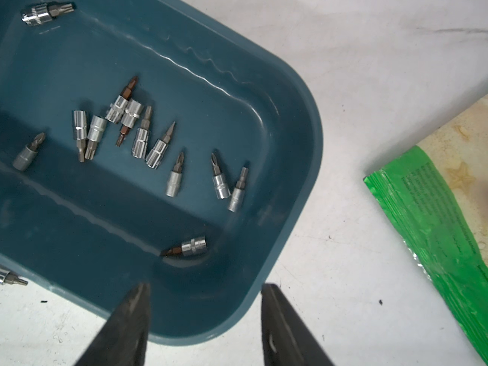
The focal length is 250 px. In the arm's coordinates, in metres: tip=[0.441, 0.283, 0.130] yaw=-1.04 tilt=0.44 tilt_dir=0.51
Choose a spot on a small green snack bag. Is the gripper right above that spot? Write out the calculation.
Small green snack bag: pixel (476, 195)
Spot straight below the gripper: (207, 218)
Error right in the picture ≈ 0.195 m
Error up in the picture ≈ 0.022 m
Picture right, in the arm's axes = (cos(yaw), sin(yaw)) = (cos(-1.04), sin(-1.04)) = (0.506, -0.862)
Picture up, in the arm's axes = (-sin(yaw), cos(yaw)) = (0.862, 0.506)
Move = error right × picture right + error up × picture up = 0.195 × (0.506, -0.862) + 0.022 × (0.862, 0.506) = (0.118, -0.157) m
Target = tip + move = (0.441, 0.283) + (0.118, -0.157) = (0.559, 0.126) m
Distance to move = √(0.118² + (-0.157)²) = 0.196 m
Lined up (within 0.02 m)? 0.196 ≥ 0.02, so no
